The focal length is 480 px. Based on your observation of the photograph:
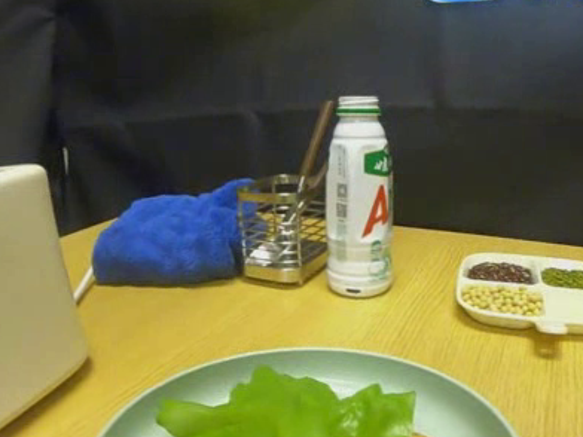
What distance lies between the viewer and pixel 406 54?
24.37 inches

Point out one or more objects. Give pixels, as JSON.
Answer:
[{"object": "greens", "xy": [281, 433]}]

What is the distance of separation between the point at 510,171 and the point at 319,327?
379 mm

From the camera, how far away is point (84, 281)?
47.6 centimetres

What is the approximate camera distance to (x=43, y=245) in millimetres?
271

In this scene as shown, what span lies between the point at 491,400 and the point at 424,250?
1.100 feet

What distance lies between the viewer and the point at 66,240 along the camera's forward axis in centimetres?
70.5

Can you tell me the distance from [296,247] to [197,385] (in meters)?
0.237

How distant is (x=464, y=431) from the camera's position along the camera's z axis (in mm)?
208

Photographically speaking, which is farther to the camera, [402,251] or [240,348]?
[402,251]

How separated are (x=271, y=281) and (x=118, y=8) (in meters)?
0.728

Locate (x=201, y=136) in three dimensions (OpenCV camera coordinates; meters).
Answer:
(-0.156, -0.166, 0.812)

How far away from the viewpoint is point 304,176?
0.527 meters

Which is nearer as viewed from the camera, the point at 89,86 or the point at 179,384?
the point at 179,384

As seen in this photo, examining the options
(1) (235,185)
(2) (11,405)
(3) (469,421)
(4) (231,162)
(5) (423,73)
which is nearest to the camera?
(3) (469,421)

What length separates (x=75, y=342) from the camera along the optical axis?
292 millimetres

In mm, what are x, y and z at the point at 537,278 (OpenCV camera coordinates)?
(239, 63, 419)

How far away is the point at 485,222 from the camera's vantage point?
62.1 centimetres
